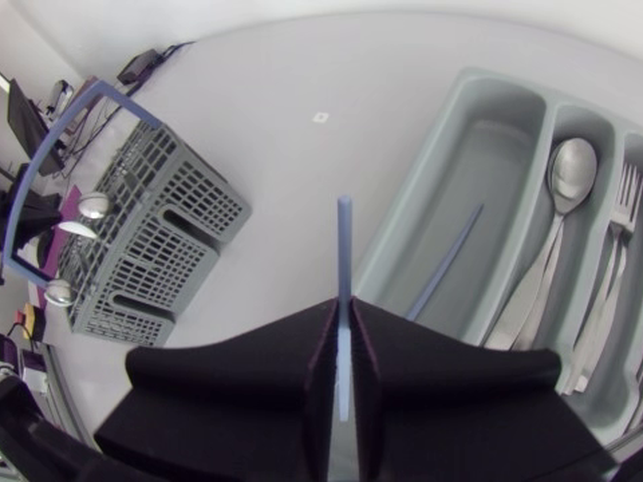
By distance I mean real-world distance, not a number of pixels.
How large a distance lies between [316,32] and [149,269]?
0.462 m

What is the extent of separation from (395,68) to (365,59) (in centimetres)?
5.6

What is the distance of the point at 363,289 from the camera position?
0.201 meters

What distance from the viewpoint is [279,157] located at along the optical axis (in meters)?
0.348

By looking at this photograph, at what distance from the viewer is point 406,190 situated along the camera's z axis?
20.4cm

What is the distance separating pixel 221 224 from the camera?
30.6 centimetres

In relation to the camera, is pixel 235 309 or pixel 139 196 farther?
pixel 235 309

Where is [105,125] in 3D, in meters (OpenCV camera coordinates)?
(-0.768, -0.386, 0.811)

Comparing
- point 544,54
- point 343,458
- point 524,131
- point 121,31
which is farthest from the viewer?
point 121,31

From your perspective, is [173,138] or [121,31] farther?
[121,31]

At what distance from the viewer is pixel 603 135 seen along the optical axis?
0.155 m

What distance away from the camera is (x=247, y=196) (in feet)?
1.130

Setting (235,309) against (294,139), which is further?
(294,139)

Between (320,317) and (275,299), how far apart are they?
8.12 inches

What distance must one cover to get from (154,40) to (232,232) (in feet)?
3.373

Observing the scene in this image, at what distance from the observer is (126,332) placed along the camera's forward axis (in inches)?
10.57

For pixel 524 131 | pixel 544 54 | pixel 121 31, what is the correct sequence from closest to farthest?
pixel 524 131, pixel 544 54, pixel 121 31

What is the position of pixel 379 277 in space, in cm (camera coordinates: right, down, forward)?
(4.1, 2.6, 21.2)

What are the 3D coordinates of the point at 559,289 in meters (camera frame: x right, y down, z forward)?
(0.175, 0.040, 0.175)

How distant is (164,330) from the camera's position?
12.05 inches

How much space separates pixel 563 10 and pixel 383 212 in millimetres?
404

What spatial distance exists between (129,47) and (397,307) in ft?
4.812

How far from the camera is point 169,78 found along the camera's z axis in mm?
671
